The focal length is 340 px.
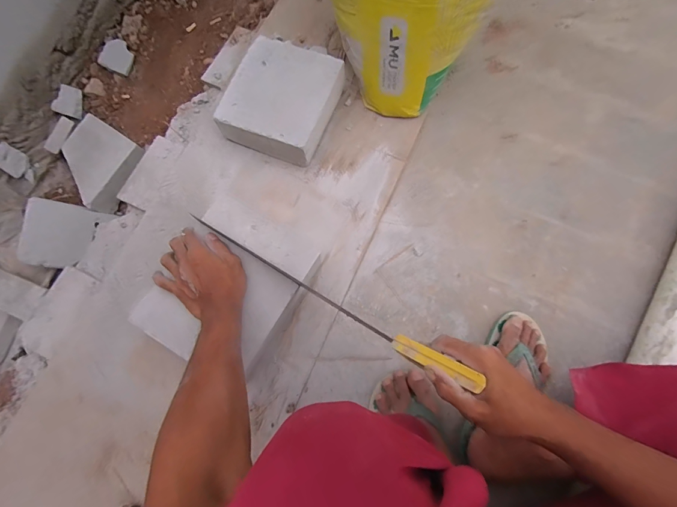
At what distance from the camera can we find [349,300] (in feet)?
1.974

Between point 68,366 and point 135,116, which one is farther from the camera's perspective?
point 135,116

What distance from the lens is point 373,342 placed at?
1.913 ft

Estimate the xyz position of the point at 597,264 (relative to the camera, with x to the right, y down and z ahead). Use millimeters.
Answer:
(456, 20, 605)

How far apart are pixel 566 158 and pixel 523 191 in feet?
0.359

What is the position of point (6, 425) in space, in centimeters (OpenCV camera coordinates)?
(-52.4, 27.2, 54.3)

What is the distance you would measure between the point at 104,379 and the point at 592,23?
1135mm

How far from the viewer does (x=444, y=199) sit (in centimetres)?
63.6

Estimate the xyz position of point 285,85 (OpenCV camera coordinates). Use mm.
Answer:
(-92, -291, 596)

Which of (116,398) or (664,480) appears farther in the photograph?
(116,398)

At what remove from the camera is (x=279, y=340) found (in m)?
0.568

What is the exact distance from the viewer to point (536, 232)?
627 mm

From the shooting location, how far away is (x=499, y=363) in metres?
0.369

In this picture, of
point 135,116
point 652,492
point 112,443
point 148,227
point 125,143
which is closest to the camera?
point 652,492

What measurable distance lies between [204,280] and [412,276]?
34.0 cm

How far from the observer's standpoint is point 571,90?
27.31 inches

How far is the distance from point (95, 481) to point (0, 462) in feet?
0.499

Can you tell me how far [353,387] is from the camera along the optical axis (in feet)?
1.845

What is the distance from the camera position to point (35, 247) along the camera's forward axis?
0.732m

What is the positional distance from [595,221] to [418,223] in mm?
324

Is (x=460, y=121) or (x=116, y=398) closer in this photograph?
(x=116, y=398)

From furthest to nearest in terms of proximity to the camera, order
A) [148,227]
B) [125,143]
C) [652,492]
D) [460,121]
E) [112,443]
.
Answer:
[125,143], [460,121], [148,227], [112,443], [652,492]

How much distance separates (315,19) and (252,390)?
72.4 cm
